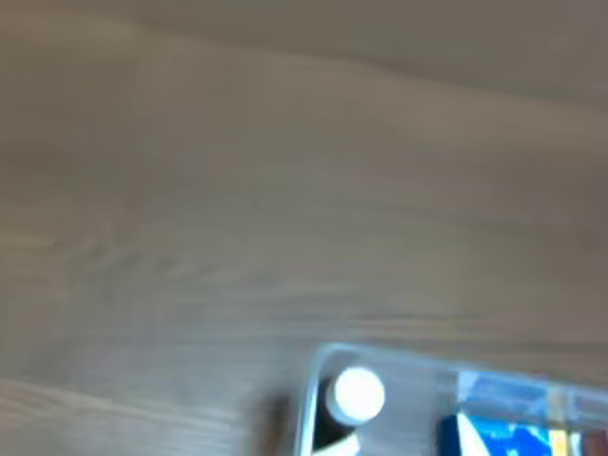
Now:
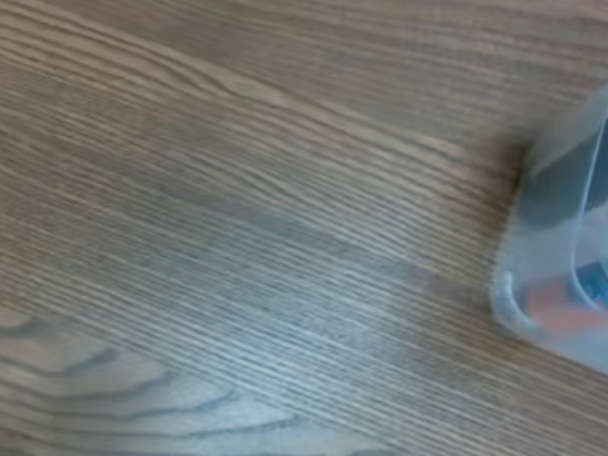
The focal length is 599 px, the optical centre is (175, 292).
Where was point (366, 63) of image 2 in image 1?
[163, 363]
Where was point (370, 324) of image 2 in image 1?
out of view
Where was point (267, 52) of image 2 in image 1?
[92, 370]
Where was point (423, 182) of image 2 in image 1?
[215, 446]
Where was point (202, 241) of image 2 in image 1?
out of view
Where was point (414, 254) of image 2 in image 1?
out of view
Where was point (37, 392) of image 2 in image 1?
out of view
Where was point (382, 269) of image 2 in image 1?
out of view
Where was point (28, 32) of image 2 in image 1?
out of view
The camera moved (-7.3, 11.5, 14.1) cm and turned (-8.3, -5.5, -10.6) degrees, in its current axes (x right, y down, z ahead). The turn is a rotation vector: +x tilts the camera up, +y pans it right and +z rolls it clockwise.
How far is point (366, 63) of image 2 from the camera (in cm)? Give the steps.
In image 1: (163, 363)
Lens distortion: small
Without the rotation = (163, 363) rotated by (8.3, 5.5, 10.6) degrees = (215, 278)
Disparity in y = 278 - 63 = 215 px
Pixels from centre = 278 - 292 = -14 px
Depth = (focal length × move down - pixels from centre × move ahead) / disparity = (599 × 11.5 - (-14) × 14.1) / 215 = (6888.5 - (-197.4)) / 215 = 7085.9 / 215 = 33.0 cm
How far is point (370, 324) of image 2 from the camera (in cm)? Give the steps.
In image 1: out of view, so can't triangulate
Depth by eye ≈ 29.4 cm
